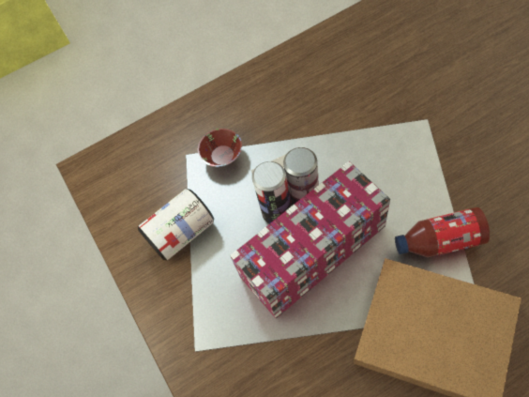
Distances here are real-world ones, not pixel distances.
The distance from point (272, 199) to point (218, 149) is 21.7 cm.
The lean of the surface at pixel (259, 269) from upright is 90°.
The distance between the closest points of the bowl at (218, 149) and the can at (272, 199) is 9.1 cm.
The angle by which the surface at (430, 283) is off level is 0°.
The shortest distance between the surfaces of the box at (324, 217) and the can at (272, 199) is 2.5 cm.
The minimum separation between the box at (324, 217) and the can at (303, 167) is 1.1 cm.
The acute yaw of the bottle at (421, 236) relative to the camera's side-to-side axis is 11°.
